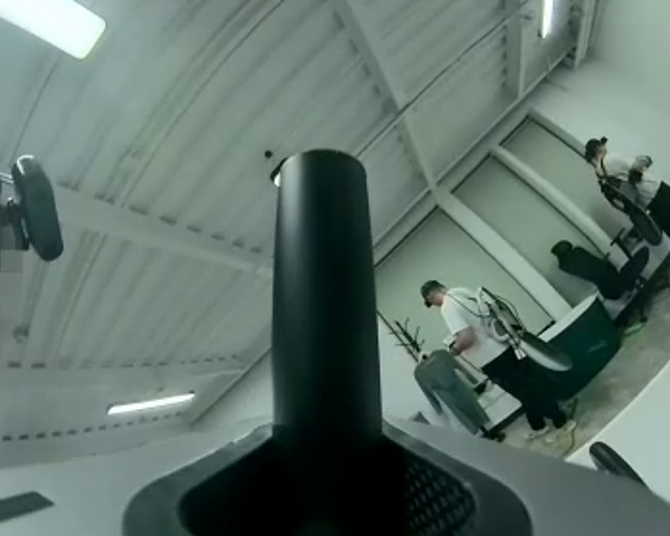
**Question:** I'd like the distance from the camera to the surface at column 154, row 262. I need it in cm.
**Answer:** The camera is 191.4 cm from the surface at column 154, row 262.

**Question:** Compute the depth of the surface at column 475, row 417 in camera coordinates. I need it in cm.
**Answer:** Somewhere near 241.9 cm.

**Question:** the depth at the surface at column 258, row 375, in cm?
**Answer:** Somewhere near 395.1 cm.

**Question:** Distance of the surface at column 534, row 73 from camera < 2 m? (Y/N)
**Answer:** N

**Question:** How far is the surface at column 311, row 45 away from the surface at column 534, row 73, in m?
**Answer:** Close to 2.990 m.

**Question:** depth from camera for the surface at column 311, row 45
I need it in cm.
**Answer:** About 145.9 cm from the camera.

